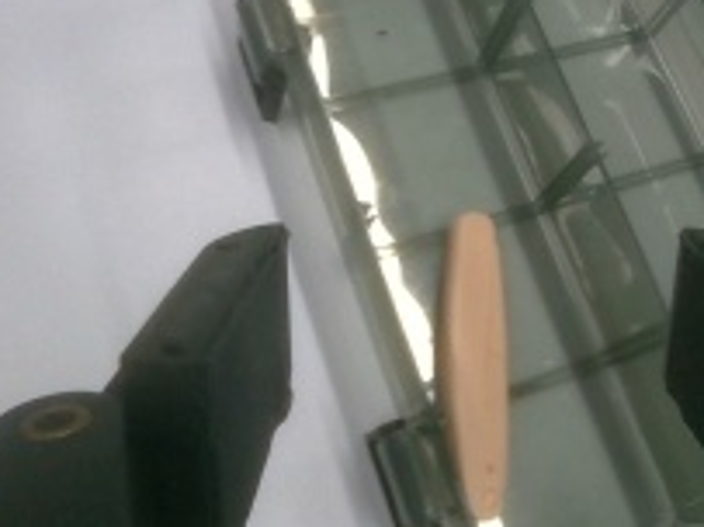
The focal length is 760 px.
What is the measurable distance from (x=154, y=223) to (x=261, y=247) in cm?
12.2

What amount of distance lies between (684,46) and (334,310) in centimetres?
14.1

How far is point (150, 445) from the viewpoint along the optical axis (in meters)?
0.072

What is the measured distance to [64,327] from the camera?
0.198 meters

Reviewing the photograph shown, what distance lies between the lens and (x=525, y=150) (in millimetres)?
221

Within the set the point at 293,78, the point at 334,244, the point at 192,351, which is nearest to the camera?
the point at 192,351

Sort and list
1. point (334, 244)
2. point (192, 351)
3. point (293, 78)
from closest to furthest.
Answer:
point (192, 351), point (293, 78), point (334, 244)

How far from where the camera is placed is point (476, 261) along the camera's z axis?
7.93 inches

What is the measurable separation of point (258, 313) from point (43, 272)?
5.24 inches

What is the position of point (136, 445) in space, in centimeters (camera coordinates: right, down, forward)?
(-2.0, 1.7, 7.3)

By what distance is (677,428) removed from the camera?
0.193m

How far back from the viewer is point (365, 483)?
195mm

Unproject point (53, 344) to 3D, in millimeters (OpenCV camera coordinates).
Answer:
(-74, 20, 197)

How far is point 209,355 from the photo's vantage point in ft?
0.235

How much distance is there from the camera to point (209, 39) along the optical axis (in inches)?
8.90

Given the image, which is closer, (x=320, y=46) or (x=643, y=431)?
(x=643, y=431)

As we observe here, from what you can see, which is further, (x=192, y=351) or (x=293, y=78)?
(x=293, y=78)

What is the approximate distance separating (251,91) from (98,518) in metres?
0.180

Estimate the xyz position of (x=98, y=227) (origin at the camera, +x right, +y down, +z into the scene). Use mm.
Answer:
(-67, -10, 206)

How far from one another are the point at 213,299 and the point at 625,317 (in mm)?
143

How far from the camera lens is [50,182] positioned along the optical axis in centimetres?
20.8

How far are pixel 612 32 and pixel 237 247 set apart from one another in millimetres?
192

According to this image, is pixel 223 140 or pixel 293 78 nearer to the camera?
pixel 293 78
